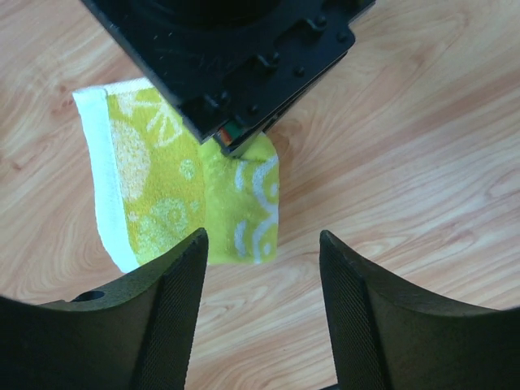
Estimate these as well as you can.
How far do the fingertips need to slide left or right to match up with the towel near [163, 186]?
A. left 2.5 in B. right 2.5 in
A. left 2.5 in
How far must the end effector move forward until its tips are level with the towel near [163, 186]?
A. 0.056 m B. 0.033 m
A. 0.056 m
